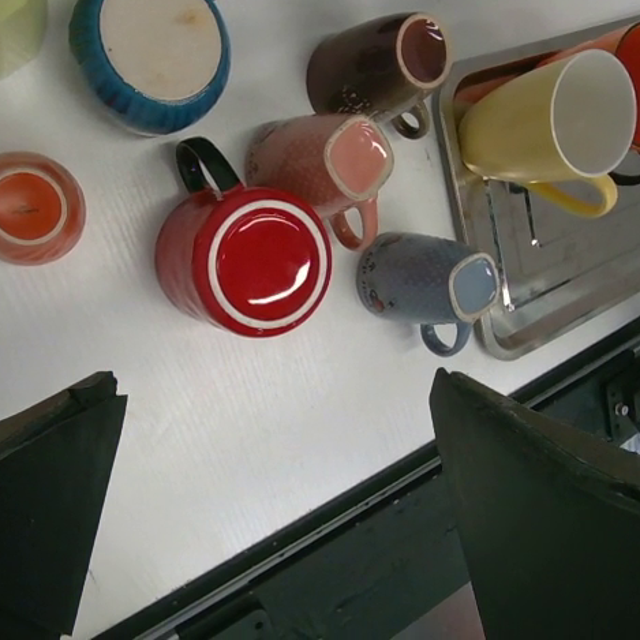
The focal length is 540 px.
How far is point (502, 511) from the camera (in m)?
0.102
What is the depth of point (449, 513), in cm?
49.6
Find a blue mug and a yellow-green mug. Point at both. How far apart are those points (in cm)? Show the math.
Blue mug: pixel (150, 47), depth ≈ 26.7 cm
Yellow-green mug: pixel (550, 101), depth ≈ 33.6 cm
Offset in the image plane ≈ 23.6 cm
Depth offset = 33.6 - 26.7 = 6.9 cm
Total distance = √(offset in the image plane² + depth offset²) = √(23.6² + 6.9²) = 24.6 cm
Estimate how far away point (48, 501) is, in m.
0.103
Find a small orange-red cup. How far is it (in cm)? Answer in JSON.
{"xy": [21, 202], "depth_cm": 26.1}
